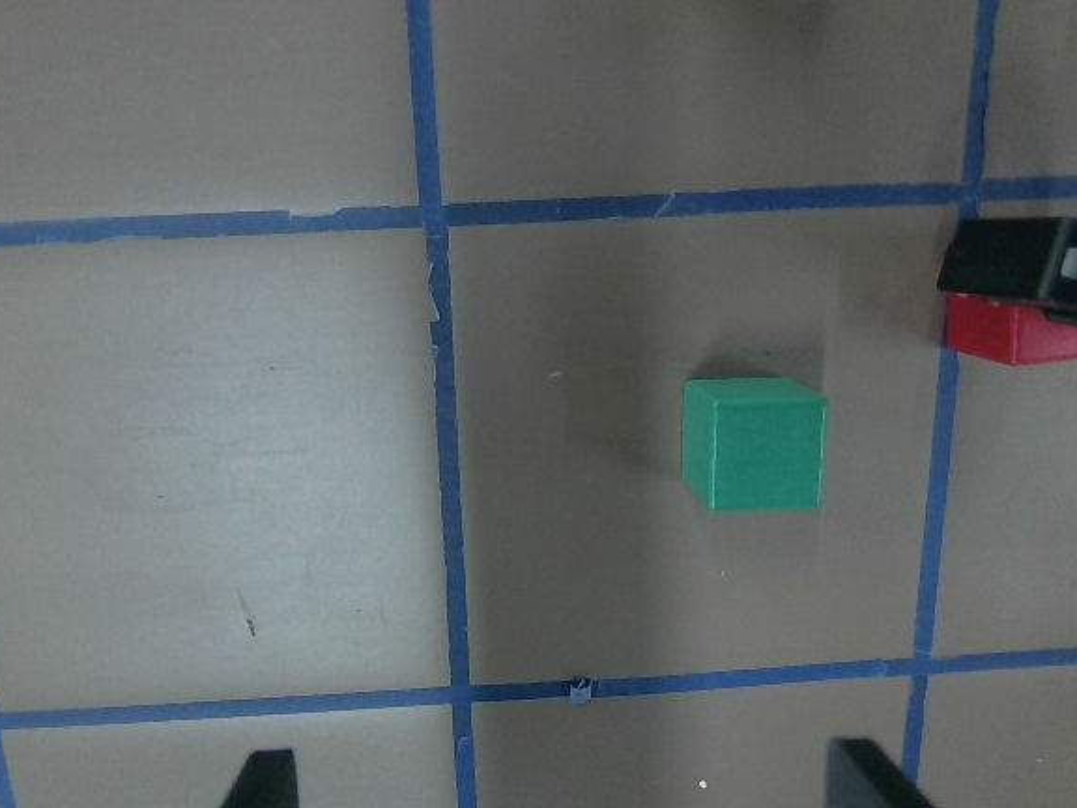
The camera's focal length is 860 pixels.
After a horizontal flip of the image, would the red block at <1012, 335> sit on the left side of the green block at <754, 431>?
yes
If a crop box centered on the green block at <754, 431> were slid until it was centered on the red block at <1012, 335>, would it slide right or left?
right
